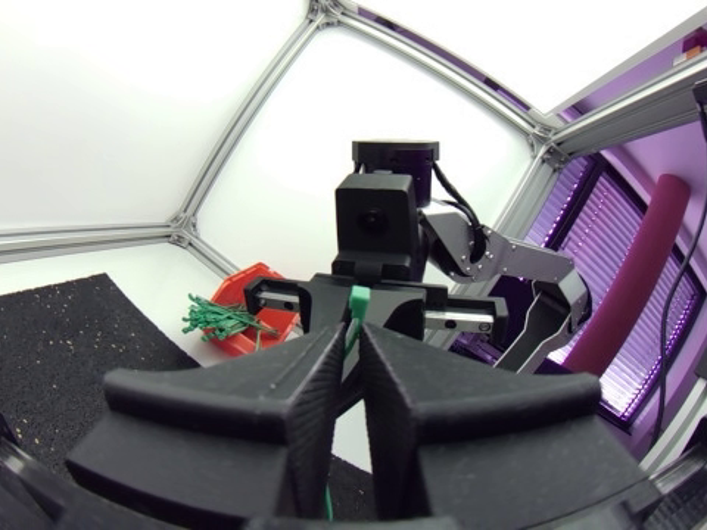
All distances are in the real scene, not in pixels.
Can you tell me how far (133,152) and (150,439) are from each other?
692 millimetres

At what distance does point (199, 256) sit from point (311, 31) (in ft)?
2.226

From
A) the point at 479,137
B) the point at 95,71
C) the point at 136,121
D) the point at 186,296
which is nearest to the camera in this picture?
the point at 95,71

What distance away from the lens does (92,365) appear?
0.315 m

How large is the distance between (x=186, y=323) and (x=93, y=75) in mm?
465

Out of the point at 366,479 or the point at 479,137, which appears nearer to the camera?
the point at 366,479

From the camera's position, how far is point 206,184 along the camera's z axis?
0.812m

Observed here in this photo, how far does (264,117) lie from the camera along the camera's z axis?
0.799 m

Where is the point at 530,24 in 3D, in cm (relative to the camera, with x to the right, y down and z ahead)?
(31.2, -41.0, 40.7)

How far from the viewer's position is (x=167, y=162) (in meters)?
0.657

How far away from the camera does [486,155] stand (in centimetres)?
75.8

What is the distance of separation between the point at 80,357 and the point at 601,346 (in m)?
2.653

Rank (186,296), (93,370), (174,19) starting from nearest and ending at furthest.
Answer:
(93,370) → (174,19) → (186,296)

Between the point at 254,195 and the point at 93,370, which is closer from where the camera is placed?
the point at 93,370

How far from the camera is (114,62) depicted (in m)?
0.355

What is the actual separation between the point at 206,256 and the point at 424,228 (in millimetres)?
725

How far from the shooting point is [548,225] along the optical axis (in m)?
2.331

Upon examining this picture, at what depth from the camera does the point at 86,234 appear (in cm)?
48.6

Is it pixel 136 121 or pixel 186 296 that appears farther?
pixel 186 296

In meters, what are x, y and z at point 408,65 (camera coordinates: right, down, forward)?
(0.144, -0.510, 0.741)

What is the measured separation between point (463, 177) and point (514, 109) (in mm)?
230

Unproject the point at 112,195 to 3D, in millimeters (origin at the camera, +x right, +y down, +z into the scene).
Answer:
(-496, -134, 547)

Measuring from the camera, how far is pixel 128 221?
2.120 feet
